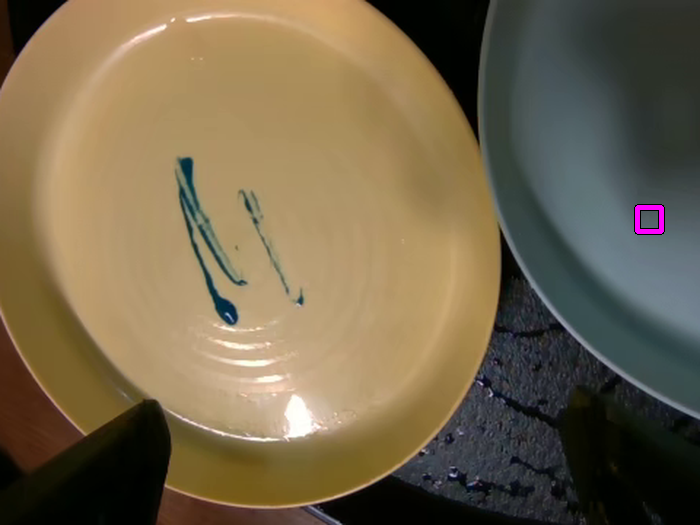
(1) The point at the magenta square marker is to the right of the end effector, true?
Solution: yes
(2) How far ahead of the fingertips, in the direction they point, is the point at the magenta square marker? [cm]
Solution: 5.5 cm
